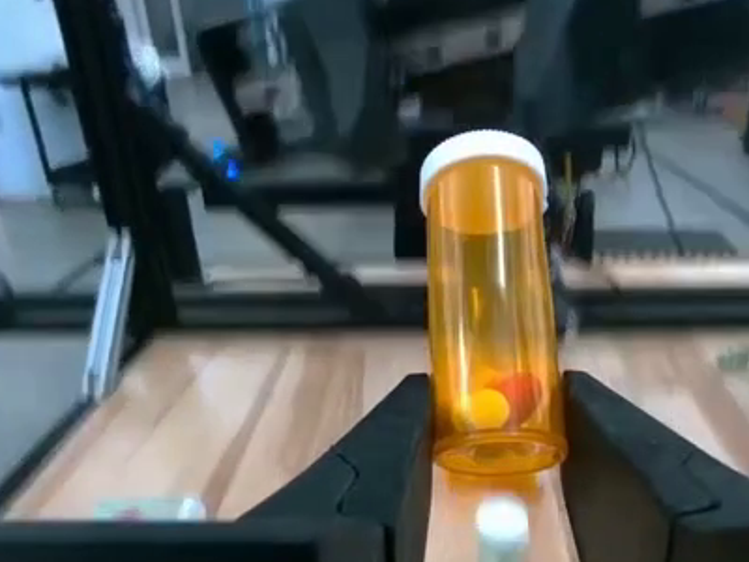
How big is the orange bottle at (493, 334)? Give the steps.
Real size ≈ 6.7 cm
Opposite edges: (481, 130), (502, 474)
Size in the image = √((502 - 481)² + (474 - 130)²) = 345 px
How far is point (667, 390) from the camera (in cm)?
51.7
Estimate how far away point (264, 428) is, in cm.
48.3
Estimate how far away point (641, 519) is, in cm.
6.9
